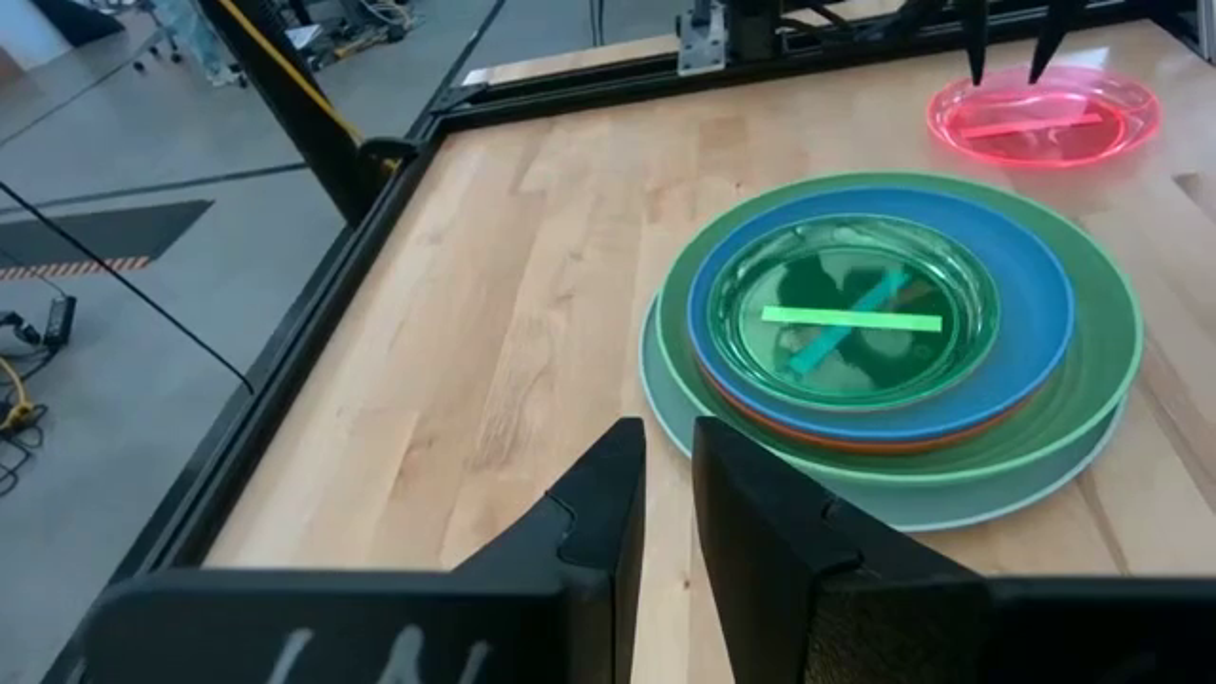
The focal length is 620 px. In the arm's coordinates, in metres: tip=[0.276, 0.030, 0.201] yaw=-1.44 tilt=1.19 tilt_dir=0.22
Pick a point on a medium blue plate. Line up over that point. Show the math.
Medium blue plate: at (1019, 312)
Where the gripper would land: below the image
Gap right in the image ~ 0.174 m
Gap up in the image ~ 0.182 m
Image right, in the arm's axes = (cos(yaw), sin(yaw)) = (cos(-1.44), sin(-1.44)) = (0.130, -0.991)
Image up, in the arm's axes = (-sin(yaw), cos(yaw)) = (0.991, 0.130)
Move = gap right * image right + gap up * image up = 0.174 * (0.130, -0.991) + 0.182 * (0.991, 0.130) = (0.203, -0.149) m
New position = tip + move = (0.276, 0.030) + (0.203, -0.149) = (0.479, -0.119) m
Length of the move = sqrt(0.203**2 + (-0.149)**2) = 0.252 m
Lined up before the move (within 0.02 m)? 0.252 >= 0.02, so no
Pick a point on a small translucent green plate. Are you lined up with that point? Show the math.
Small translucent green plate: at (848, 303)
Where the gripper would land: below the image
Gap right in the image ~ 0.100 m
Gap up in the image ~ 0.229 m
Image right, in the arm's axes = (cos(yaw), sin(yaw)) = (cos(-1.44), sin(-1.44)) = (0.130, -0.991)
Image up, in the arm's axes = (-sin(yaw), cos(yaw)) = (0.991, 0.130)
Move = gap right * image right + gap up * image up = 0.100 * (0.130, -0.991) + 0.229 * (0.991, 0.130) = (0.240, -0.069) m
New position = tip + move = (0.276, 0.030) + (0.240, -0.069) = (0.516, -0.039) m
Length of the move = sqrt(0.240**2 + (-0.069)**2) = 0.250 m
Lined up (within 0.02 m)? 0.250 >= 0.02, so no
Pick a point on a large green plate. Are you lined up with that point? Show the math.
Large green plate: at (1083, 361)
Where the gripper would land: below the image
Gap right in the image ~ 0.191 m
Gap up in the image ~ 0.149 m
Image right, in the arm's axes = (cos(yaw), sin(yaw)) = (cos(-1.44), sin(-1.44)) = (0.130, -0.991)
Image up, in the arm's axes = (-sin(yaw), cos(yaw)) = (0.991, 0.130)
Move = gap right * image right + gap up * image up = 0.191 * (0.130, -0.991) + 0.149 * (0.991, 0.130) = (0.172, -0.170) m
New position = tip + move = (0.276, 0.030) + (0.172, -0.170) = (0.448, -0.140) m
Length of the move = sqrt(0.172**2 + (-0.170)**2) = 0.242 m
Lined up (within 0.02 m)? 0.242 >= 0.02, so no
